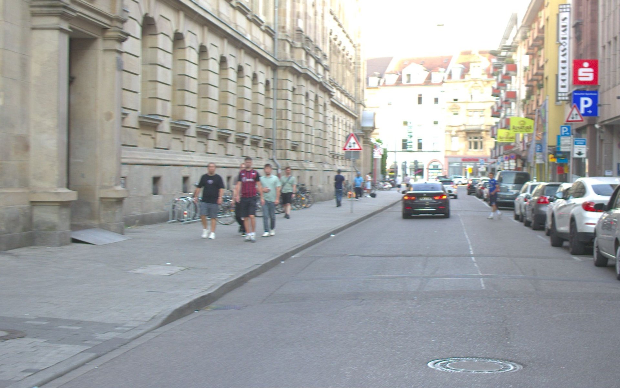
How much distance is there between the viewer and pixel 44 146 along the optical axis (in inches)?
775

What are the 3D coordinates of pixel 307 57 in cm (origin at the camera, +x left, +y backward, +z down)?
(2, -5494, -655)

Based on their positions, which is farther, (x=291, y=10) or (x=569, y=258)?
(x=291, y=10)

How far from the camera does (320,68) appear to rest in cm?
5818

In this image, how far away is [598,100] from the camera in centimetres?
5225

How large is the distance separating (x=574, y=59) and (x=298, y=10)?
20.4 m

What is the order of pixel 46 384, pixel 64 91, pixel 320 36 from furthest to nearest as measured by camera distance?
pixel 320 36
pixel 64 91
pixel 46 384

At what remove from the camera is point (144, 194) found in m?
27.8

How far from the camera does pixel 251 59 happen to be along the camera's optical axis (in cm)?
4310

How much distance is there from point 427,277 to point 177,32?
16.8m

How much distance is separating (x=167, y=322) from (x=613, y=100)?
42763 millimetres

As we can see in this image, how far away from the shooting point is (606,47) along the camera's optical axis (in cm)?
5427

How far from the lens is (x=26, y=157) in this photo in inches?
753

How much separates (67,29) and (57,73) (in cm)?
79

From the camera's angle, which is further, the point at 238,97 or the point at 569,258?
the point at 238,97

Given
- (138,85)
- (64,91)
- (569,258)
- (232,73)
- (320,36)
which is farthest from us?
(320,36)

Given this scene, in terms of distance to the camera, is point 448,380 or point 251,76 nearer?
point 448,380

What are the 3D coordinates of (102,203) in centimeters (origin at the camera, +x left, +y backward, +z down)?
(423, -2284, 28)

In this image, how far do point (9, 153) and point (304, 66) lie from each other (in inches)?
1361

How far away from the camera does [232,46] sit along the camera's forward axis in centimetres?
3961

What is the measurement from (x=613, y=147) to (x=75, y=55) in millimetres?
37493

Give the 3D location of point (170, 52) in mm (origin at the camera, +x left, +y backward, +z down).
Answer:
(3872, -31099, -3827)

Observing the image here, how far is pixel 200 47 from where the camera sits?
114 feet
